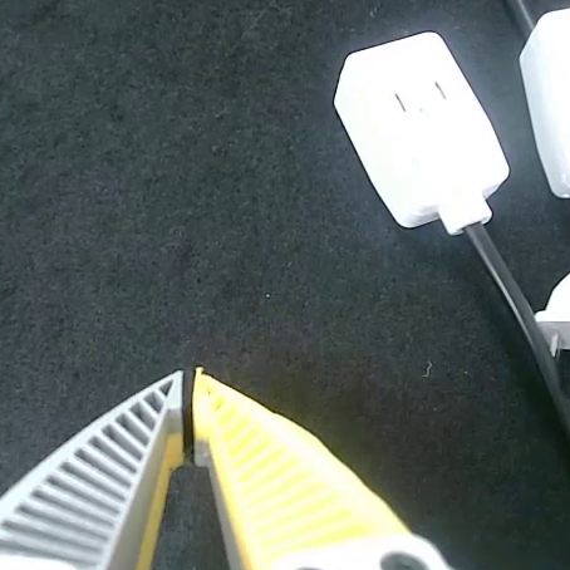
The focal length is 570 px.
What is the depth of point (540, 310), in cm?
15.8
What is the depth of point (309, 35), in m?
0.182
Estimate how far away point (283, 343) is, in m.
0.157
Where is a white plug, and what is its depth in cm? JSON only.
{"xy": [419, 128], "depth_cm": 15.3}
